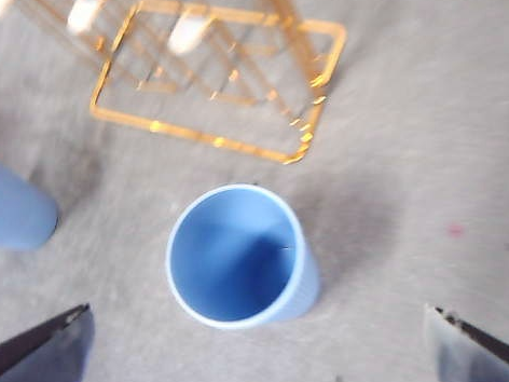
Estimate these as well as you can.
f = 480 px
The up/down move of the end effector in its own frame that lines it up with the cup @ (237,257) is 7.6 cm down.
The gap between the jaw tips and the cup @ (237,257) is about 21.6 cm.
